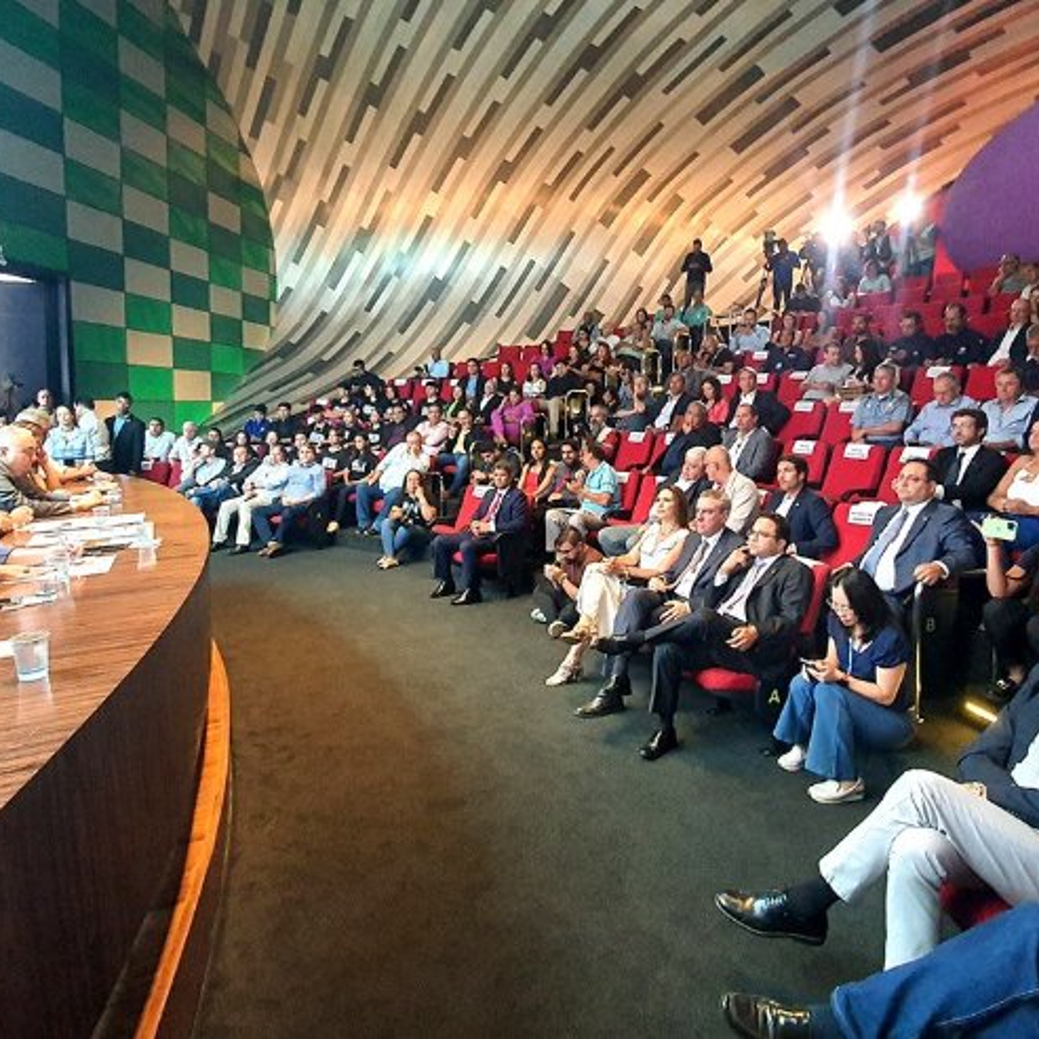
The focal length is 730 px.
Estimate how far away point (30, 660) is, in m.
1.271
